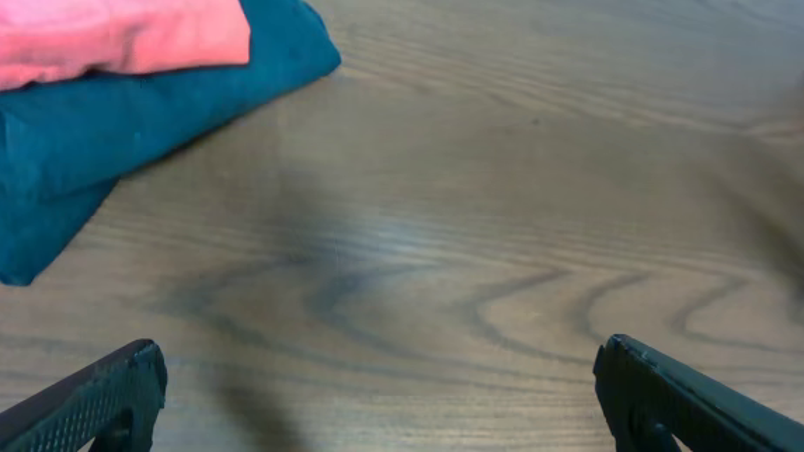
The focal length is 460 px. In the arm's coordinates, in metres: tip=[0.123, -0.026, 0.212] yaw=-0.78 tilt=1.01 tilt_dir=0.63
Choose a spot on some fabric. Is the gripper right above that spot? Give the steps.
Fabric: at (47, 11)
Spot straight below the gripper: (292, 430)
Gap right in the picture ≈ -0.162 m
Gap up in the picture ≈ 0.193 m
Picture right, in the arm's axes = (cos(yaw), sin(yaw)) = (cos(-0.78), sin(-0.78)) = (0.711, -0.703)
Picture up, in the arm's axes = (-sin(yaw), cos(yaw)) = (0.703, 0.711)
Move = gap right * picture right + gap up * picture up = -0.162 * (0.711, -0.703) + 0.193 * (0.703, 0.711) = (0.020, 0.251) m
New position = tip + move = (0.123, -0.026) + (0.020, 0.251) = (0.143, 0.225) m
Length of the move = sqrt(0.020^2 + 0.251^2) = 0.252 m
Lined up (within 0.02 m)? 0.252 >= 0.02, so no
